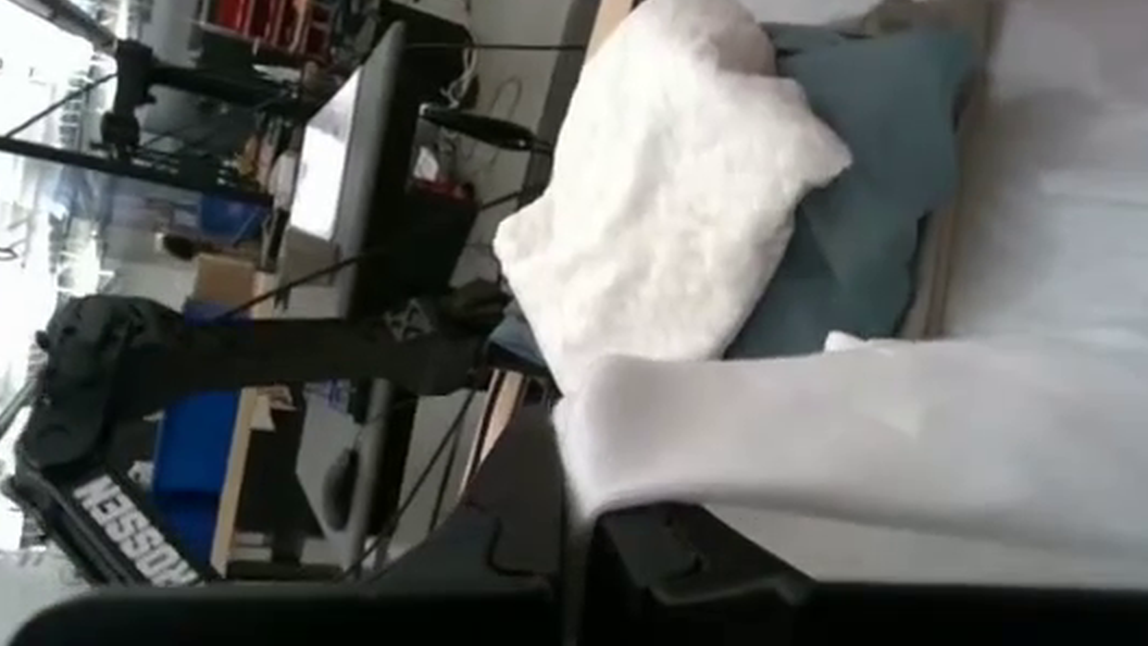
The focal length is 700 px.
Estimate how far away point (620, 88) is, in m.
0.399
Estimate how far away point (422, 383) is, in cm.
55.0
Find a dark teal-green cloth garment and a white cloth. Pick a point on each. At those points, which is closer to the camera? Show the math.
Dark teal-green cloth garment: at (883, 81), depth ≈ 31.4 cm
White cloth: at (642, 251), depth ≈ 40.2 cm
Depths: 31.4 < 40.2
Closer: dark teal-green cloth garment
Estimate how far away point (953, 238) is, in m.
0.327
